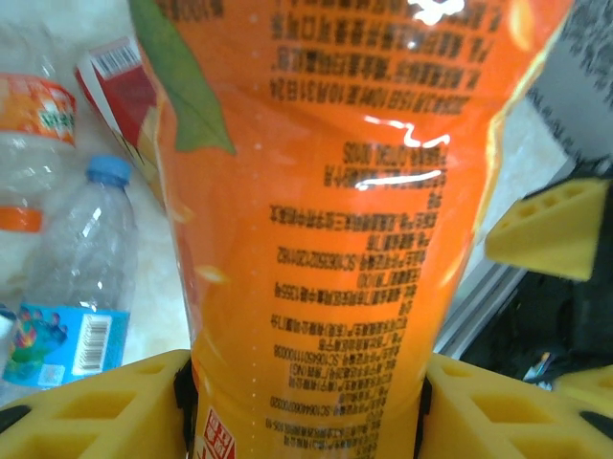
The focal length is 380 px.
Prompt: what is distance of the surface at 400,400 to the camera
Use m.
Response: 0.069 m

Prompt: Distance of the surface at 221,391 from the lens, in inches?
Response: 2.7 in

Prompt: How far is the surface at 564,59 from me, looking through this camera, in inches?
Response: 20.7 in

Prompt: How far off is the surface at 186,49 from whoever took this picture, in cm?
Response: 5.2 cm

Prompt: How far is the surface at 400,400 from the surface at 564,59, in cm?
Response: 63.9 cm

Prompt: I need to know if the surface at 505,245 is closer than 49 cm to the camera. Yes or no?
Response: yes

